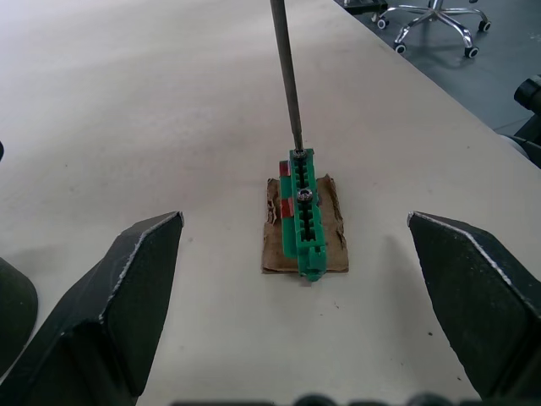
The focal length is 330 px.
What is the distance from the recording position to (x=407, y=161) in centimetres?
13.6

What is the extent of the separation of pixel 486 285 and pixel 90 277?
0.080 metres

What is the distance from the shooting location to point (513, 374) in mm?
61

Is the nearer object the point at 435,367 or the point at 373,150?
the point at 435,367

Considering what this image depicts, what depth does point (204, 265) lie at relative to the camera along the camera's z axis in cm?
11.3

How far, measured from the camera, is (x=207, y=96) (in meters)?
0.183

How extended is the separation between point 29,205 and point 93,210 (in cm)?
3.0

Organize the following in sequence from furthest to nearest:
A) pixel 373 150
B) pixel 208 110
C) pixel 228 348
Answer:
pixel 208 110 → pixel 373 150 → pixel 228 348

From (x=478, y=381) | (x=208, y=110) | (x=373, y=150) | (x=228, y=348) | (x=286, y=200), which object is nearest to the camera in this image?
(x=478, y=381)

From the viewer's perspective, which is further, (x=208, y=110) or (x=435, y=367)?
(x=208, y=110)

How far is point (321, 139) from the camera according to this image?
15.0 centimetres

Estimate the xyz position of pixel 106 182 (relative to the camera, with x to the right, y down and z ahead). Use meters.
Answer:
(-0.071, -0.008, 0.145)

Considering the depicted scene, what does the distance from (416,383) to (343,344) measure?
20 millimetres

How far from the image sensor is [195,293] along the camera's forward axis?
0.106m

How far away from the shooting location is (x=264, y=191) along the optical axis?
0.133 meters

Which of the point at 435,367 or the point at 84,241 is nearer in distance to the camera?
the point at 435,367

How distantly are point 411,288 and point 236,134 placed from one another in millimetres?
101

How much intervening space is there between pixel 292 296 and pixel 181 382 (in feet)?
0.128

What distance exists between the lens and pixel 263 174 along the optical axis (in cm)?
13.9

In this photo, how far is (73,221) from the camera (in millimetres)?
131

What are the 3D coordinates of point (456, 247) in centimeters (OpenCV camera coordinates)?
(4.3, 1.1, 7.6)

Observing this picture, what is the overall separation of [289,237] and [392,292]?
35 millimetres

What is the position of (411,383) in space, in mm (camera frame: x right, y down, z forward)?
(36, 46, 83)
